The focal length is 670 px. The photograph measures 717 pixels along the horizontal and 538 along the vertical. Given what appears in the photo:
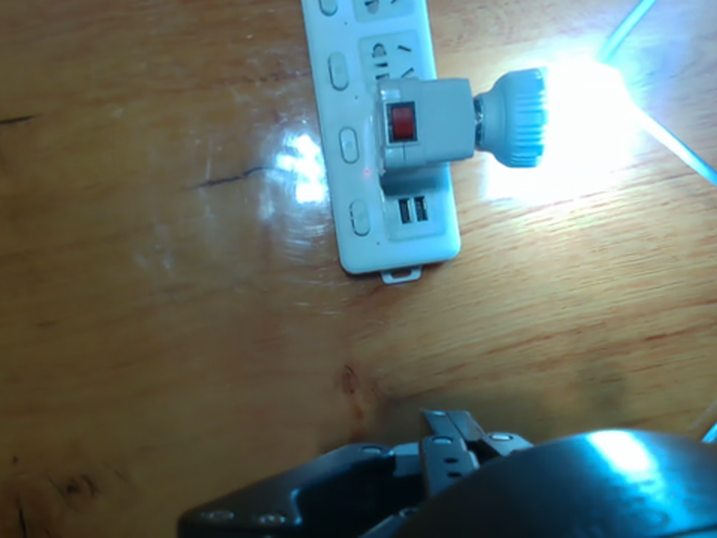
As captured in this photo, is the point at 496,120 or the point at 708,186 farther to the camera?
the point at 708,186

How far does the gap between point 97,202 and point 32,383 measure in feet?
0.391

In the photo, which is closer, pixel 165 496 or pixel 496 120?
pixel 496 120

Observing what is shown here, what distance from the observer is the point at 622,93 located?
42.1cm

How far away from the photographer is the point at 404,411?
41.9 cm

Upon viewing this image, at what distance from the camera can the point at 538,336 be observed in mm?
421

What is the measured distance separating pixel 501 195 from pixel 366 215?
0.298ft

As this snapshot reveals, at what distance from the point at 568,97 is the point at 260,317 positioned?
232 millimetres

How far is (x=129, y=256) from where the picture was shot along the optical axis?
414 mm

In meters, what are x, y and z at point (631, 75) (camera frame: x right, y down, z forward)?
(0.166, -0.118, 0.422)

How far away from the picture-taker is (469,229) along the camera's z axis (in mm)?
420

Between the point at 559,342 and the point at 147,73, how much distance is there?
0.996 ft

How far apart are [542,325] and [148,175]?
0.260 m

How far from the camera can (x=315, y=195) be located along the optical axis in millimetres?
417

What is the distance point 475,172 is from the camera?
42.0 centimetres

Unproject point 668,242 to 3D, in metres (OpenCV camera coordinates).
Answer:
(0.189, -0.016, 0.423)

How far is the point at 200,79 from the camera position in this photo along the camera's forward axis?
1.363ft

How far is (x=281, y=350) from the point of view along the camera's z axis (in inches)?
16.40

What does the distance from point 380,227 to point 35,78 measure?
9.21 inches

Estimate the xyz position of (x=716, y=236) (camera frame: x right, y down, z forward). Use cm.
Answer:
(21.8, -2.0, 42.3)
